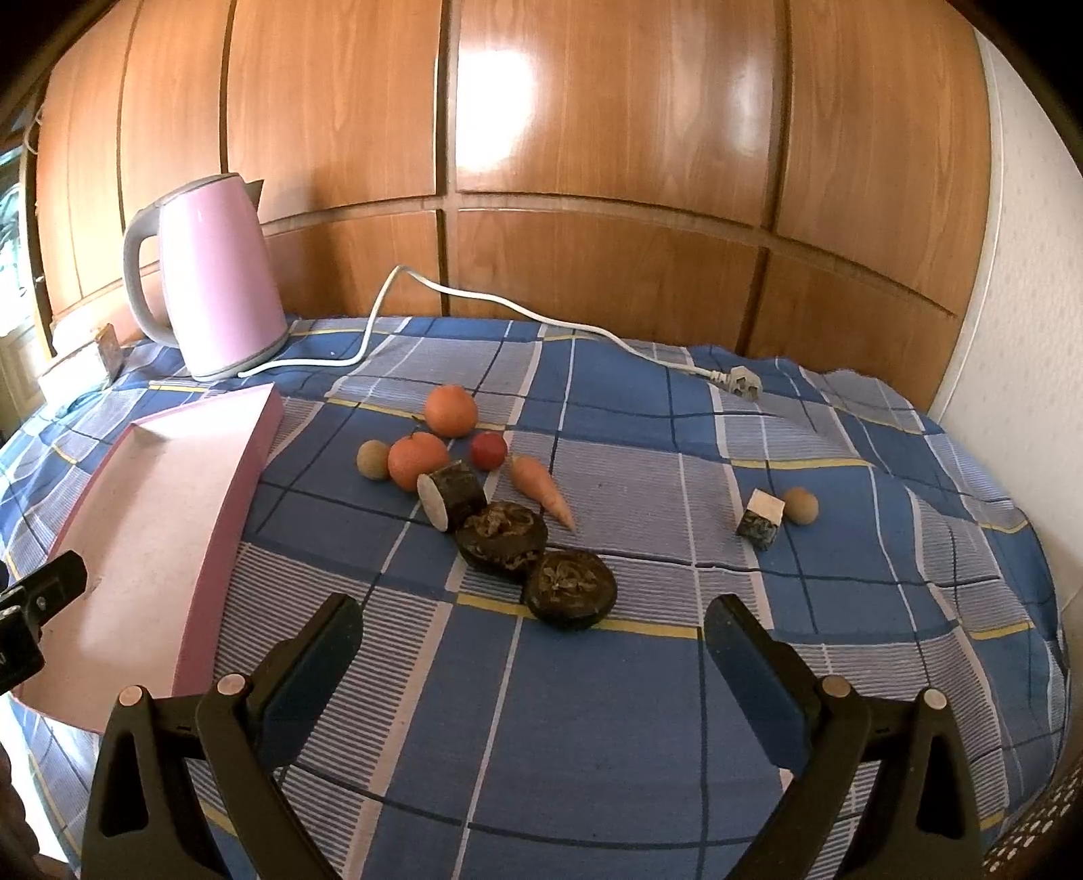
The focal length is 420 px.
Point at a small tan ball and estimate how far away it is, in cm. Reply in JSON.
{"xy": [372, 461], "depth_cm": 26.2}
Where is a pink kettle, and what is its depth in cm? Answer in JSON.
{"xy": [202, 277], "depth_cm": 31.1}
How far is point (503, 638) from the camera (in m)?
0.19
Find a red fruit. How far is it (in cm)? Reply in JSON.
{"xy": [488, 449], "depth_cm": 27.7}
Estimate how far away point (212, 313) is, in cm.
33.8
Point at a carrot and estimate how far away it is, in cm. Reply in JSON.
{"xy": [541, 490], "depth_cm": 25.7}
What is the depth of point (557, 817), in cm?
12.2
